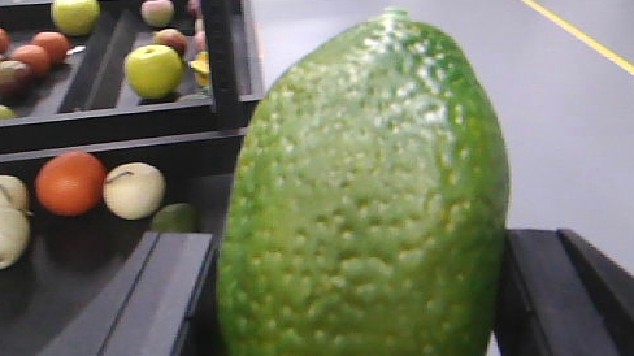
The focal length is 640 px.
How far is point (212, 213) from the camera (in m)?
0.959
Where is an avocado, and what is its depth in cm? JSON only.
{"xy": [364, 205], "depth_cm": 10.1}
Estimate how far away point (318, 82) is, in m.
0.118
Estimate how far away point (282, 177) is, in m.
0.107
